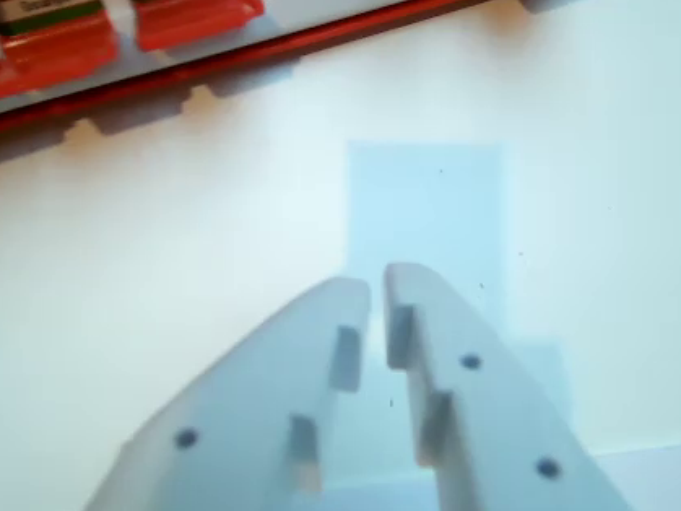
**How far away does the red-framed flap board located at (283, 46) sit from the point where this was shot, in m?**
0.151

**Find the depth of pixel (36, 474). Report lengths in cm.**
14.2

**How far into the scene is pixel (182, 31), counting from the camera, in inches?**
4.3

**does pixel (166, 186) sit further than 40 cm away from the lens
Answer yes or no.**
no

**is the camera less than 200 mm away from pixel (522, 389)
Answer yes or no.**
yes

